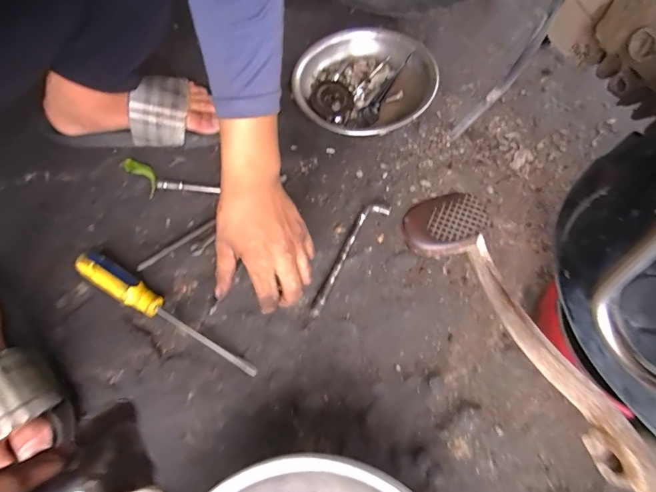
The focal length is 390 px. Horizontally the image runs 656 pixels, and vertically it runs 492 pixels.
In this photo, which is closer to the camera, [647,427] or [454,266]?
[647,427]

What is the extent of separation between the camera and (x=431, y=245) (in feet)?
0.624

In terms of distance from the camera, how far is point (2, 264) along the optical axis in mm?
509

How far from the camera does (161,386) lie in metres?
0.428

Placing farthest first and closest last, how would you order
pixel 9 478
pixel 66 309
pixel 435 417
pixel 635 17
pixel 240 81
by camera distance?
1. pixel 66 309
2. pixel 435 417
3. pixel 240 81
4. pixel 9 478
5. pixel 635 17

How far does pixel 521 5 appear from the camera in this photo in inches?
27.02

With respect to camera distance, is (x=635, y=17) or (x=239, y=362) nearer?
(x=635, y=17)

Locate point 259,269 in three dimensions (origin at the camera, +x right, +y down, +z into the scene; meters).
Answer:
(-0.064, 0.022, 0.360)

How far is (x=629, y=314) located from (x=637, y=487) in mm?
78

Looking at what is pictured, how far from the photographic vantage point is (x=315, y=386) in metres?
0.429

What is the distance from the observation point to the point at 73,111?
51.3cm

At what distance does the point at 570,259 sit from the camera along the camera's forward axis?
0.537 ft

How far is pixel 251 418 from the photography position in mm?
409

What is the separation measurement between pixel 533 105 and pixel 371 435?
0.522 m

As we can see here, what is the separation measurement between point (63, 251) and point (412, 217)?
0.505 meters

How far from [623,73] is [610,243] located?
0.460 feet

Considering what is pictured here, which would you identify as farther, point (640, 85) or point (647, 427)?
point (640, 85)

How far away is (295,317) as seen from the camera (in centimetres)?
46.6

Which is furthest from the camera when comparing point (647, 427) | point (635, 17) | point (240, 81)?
point (240, 81)

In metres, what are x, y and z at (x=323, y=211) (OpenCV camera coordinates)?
(-0.006, -0.048, 0.523)

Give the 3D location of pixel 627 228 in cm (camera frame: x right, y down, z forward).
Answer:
(10.1, -0.6, 13.0)

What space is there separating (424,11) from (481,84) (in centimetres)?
14.8

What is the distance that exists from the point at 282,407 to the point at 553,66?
0.661 metres
